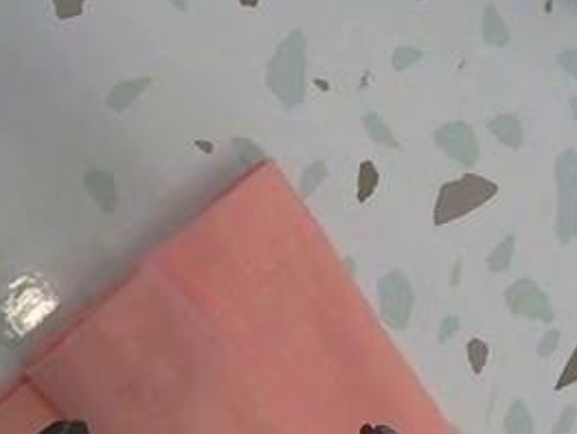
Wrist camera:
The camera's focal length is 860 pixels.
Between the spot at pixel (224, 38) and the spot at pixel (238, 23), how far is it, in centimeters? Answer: 0.6 centimetres
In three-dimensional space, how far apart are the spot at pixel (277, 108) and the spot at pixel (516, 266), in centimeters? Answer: 9.8 centimetres
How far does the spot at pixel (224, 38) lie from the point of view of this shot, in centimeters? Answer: 24.1 centimetres
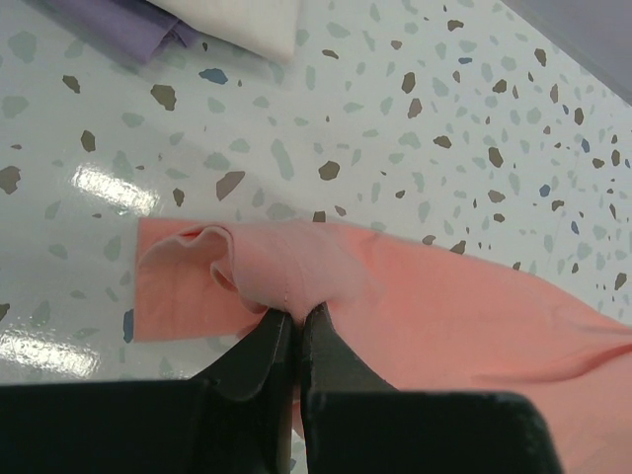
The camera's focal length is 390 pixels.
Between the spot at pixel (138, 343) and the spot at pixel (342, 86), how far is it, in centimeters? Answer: 24.6 centimetres
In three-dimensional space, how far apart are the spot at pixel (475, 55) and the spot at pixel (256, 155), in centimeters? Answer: 23.8 centimetres
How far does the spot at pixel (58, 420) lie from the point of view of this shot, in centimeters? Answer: 3.1 centimetres
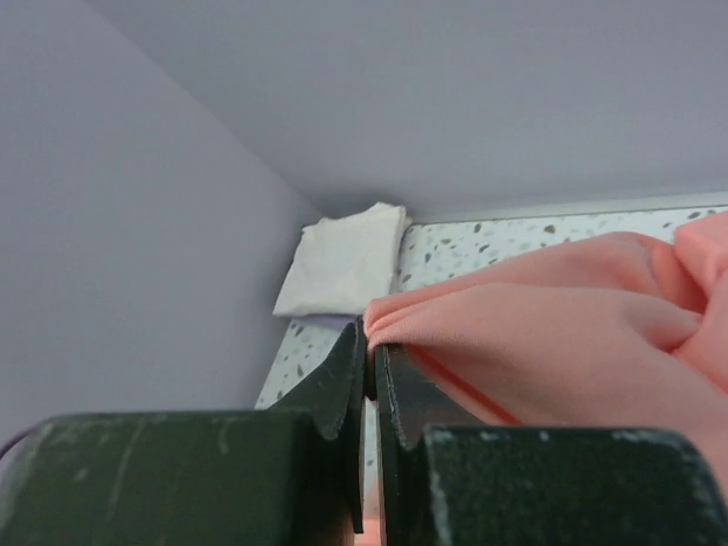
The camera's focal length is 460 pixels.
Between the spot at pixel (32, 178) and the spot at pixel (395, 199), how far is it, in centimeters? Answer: 58.9 centimetres
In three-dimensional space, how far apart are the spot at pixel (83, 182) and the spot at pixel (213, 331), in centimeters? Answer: 33.5 centimetres
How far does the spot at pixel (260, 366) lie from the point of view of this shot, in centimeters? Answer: 96.0 centimetres
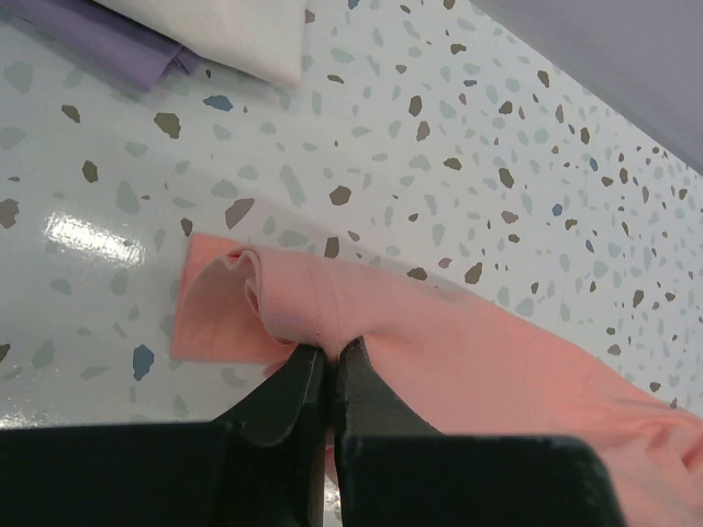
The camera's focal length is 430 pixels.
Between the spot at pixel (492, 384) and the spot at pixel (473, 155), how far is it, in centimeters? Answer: 20.4 centimetres
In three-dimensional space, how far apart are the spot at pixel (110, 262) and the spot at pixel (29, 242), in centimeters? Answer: 4.4 centimetres
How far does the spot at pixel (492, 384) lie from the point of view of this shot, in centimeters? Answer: 33.6 centimetres
